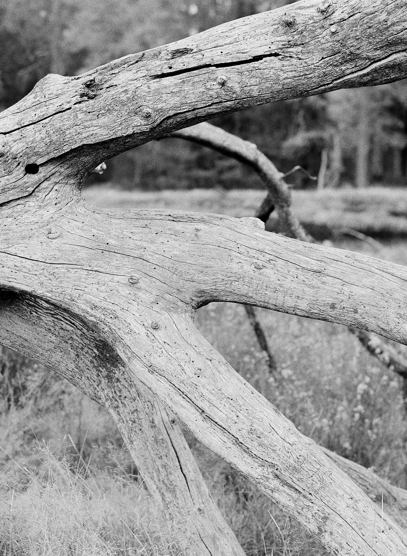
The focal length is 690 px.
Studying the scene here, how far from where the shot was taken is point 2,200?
2795 millimetres

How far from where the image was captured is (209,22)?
116 ft

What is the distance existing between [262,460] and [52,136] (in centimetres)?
144

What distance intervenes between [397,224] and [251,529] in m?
20.2

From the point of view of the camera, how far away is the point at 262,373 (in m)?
5.47

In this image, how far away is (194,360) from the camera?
98.7 inches

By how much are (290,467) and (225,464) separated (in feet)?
6.10

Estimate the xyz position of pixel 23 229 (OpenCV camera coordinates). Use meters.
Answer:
(-0.71, -0.19, 2.78)

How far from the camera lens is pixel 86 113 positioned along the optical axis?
2643 millimetres

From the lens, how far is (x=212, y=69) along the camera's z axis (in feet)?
8.32

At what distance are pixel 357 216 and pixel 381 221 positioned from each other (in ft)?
3.17

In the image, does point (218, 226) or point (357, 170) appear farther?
point (357, 170)

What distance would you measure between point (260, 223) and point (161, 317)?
549mm

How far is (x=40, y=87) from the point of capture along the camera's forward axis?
9.16 ft

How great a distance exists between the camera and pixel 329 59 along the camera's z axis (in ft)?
7.97

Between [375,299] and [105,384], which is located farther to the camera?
[105,384]

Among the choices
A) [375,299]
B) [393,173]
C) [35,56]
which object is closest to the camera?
[375,299]

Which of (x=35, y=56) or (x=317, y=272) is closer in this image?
(x=317, y=272)

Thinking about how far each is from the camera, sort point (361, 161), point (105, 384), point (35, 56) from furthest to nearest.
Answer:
point (361, 161), point (35, 56), point (105, 384)

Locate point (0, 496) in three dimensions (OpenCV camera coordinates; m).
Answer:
(-1.02, 1.10, 3.53)

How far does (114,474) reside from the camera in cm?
379

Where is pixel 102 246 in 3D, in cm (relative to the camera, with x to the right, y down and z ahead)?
(-39, -12, 272)

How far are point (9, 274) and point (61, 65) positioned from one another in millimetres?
26684
